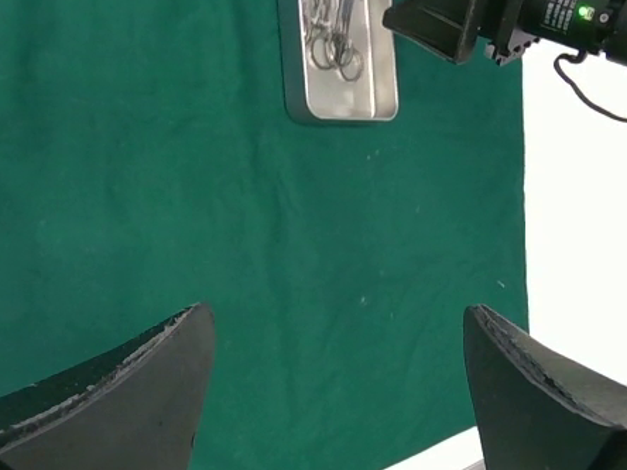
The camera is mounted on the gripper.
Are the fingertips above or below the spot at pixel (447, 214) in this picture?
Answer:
Below.
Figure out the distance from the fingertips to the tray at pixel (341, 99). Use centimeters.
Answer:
About 32.0 centimeters.
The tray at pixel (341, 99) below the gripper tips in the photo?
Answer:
No.
